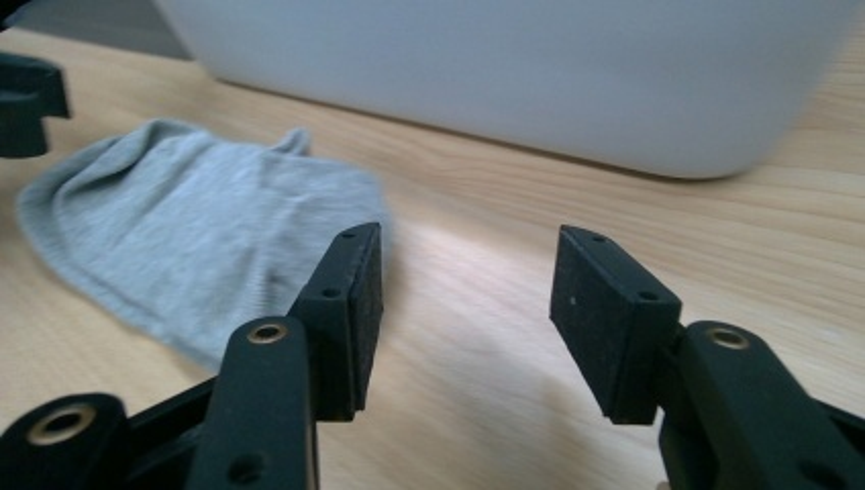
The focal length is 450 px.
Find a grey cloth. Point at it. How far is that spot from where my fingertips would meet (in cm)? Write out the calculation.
Where the fingertips would meet: pixel (466, 270), depth ≈ 11.2 cm
Grey cloth: pixel (182, 219), depth ≈ 16.2 cm
Ahead = object depth - fingertip depth = 16.2 - 11.2 = 5.0 cm
Right of the fingertips ≈ -10.0 cm
Down from the fingertips ≈ -1.6 cm
Total distance = √(ahead² + right² + down²) = √(5.0² + (-10.0)² + (-1.6)²) = 11.3 cm
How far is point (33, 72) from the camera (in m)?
0.183
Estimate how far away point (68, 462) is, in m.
0.050
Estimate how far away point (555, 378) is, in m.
0.120
